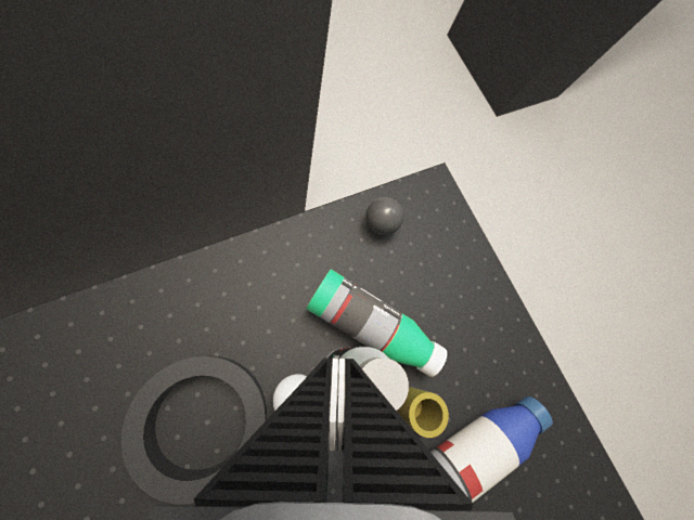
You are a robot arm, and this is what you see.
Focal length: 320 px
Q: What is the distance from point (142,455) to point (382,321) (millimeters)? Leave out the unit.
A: 212
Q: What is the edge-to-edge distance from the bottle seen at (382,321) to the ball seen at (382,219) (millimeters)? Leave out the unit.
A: 62
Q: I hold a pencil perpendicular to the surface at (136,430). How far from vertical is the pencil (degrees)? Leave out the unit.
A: 0
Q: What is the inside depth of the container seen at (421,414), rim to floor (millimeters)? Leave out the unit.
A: 44
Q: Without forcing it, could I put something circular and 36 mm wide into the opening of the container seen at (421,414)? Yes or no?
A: No.
